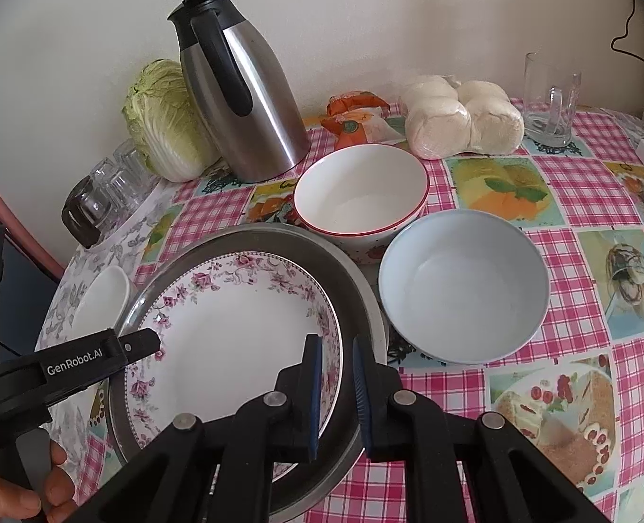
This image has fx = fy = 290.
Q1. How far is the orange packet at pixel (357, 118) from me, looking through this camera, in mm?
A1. Approximately 333 mm.

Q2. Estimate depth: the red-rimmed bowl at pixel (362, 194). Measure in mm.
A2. Around 291 mm.

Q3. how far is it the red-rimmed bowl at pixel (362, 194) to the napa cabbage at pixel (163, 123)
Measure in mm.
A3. I'd say 303 mm.

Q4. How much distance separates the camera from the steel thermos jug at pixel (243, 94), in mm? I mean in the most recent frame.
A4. The camera is 253 mm from the steel thermos jug at pixel (243, 94).

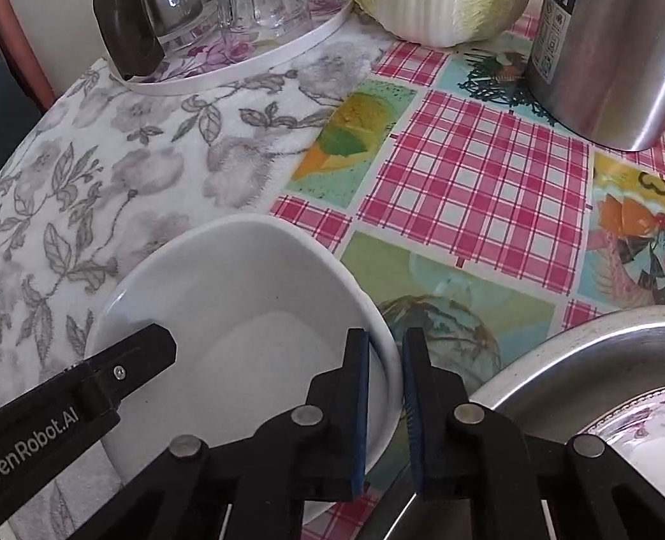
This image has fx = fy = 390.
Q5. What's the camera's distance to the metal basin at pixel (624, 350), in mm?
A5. 107 mm.

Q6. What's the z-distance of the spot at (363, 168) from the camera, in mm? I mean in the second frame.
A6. Looks like 224 mm.

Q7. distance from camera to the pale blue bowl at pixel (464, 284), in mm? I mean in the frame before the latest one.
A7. Maybe 193 mm.

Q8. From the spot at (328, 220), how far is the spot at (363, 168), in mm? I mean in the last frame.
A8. About 40 mm.

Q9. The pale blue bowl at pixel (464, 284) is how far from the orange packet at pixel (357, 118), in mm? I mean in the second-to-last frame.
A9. roughly 249 mm

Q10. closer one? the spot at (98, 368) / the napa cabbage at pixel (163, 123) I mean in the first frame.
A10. The spot at (98, 368) is closest.

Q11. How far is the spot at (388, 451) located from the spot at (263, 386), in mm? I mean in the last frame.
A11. Roughly 64 mm in a straight line.

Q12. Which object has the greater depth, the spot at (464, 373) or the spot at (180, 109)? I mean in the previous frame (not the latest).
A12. The more distant is the spot at (180, 109).

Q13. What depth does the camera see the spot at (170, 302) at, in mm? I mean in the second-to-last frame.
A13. Somewhere near 229 mm.

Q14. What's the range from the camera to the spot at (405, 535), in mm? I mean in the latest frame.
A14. I'd say 95 mm.

